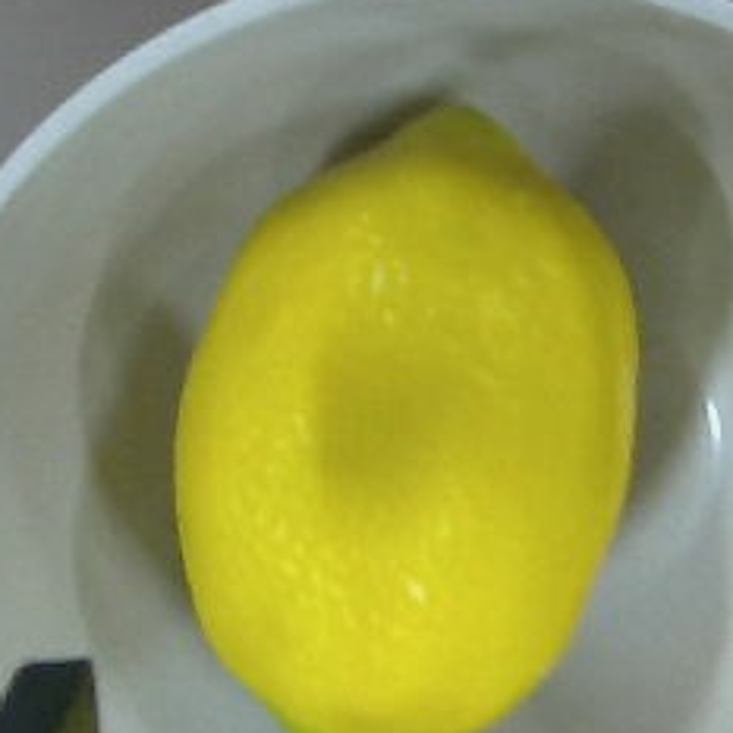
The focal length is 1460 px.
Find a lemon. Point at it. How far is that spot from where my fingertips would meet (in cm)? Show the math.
Where the fingertips would meet: at (532, 684), depth ≈ 16.0 cm
Lemon: at (407, 394), depth ≈ 20.3 cm
Forward = object depth - fingertip depth = 20.3 - 16.0 = 4.3 cm
Right of the fingertips ≈ -1.4 cm
Down from the fingertips ≈ -2.5 cm
Distance = sqrt(forward^2 + right^2 + down^2) = sqrt(4.3^2 + (-1.4)^2 + (-2.5)^2) = 5.2 cm
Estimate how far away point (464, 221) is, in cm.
20.9
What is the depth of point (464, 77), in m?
0.23
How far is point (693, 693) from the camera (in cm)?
24.4
